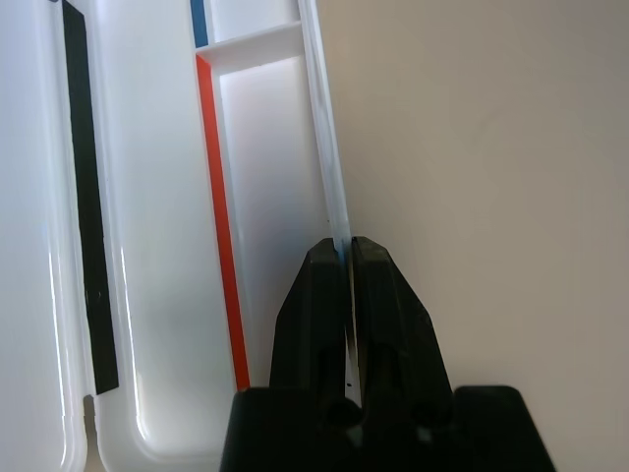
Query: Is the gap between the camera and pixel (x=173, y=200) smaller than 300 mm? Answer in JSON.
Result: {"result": true}
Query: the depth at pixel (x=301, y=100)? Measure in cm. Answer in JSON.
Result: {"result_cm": 13.3}
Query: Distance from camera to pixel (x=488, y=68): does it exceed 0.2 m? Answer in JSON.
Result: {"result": false}
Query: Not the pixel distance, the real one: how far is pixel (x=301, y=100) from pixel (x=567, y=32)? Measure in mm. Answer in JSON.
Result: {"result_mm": 90}
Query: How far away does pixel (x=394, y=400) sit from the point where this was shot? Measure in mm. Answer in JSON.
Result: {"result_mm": 63}
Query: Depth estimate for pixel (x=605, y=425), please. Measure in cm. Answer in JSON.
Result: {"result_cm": 11.4}
